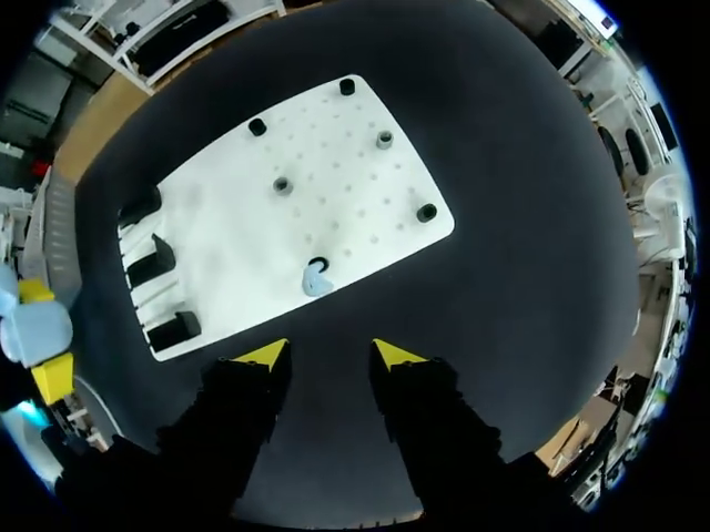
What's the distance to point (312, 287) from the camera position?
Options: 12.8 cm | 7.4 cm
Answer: 12.8 cm
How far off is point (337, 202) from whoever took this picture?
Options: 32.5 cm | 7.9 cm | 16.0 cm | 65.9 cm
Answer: 16.0 cm
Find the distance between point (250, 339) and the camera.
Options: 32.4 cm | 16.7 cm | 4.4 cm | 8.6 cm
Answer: 16.7 cm
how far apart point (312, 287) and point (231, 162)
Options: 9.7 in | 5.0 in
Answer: 5.0 in
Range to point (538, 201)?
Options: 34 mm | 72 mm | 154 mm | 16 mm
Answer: 154 mm
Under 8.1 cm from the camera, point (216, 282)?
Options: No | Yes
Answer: No
